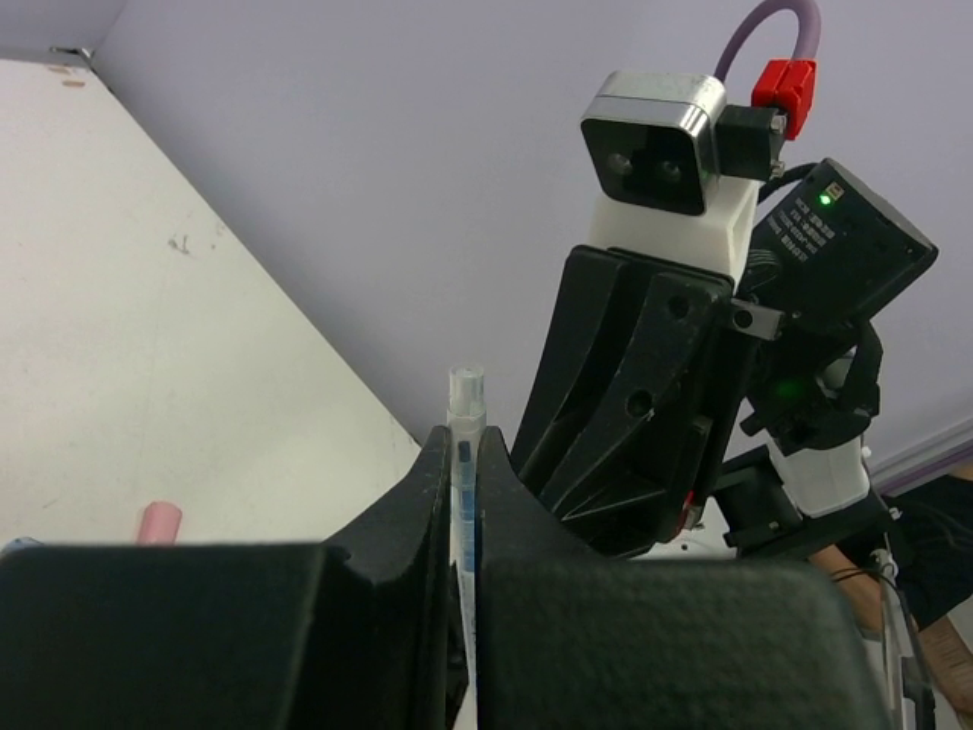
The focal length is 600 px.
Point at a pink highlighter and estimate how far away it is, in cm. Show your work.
Position in the image: (160, 517)
Endpoints: (141, 520), (176, 529)
Size in the image = √((176 - 141)² + (529 - 520)²) = 36 px
Actual size ≈ 2.7 cm
Distance from the camera = focal length × actual size / size in the image = 600 × 2.7 / 36 = 45.0 cm
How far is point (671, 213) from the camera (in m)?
0.21
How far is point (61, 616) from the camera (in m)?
0.03
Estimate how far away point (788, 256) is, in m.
0.24
